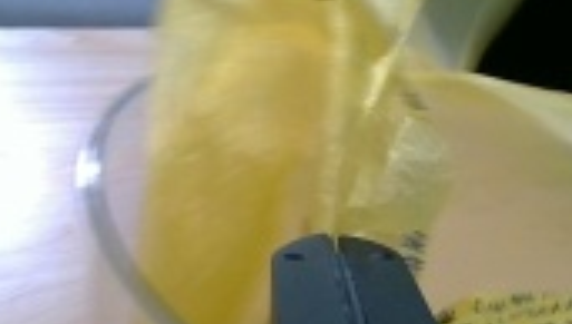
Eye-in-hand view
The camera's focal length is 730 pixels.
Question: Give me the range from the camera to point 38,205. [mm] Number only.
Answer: 392

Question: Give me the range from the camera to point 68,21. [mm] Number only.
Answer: 2159

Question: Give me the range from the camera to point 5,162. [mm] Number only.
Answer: 418

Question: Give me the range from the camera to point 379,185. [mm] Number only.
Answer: 150

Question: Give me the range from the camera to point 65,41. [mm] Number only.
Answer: 570

